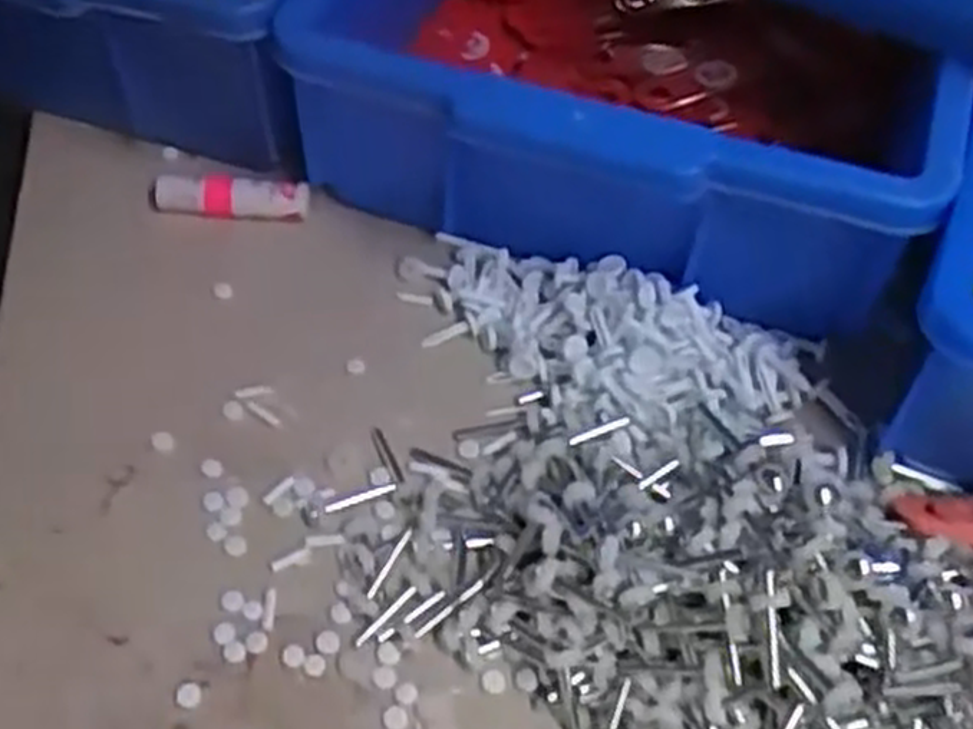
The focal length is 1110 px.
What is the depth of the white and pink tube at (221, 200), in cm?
48.2
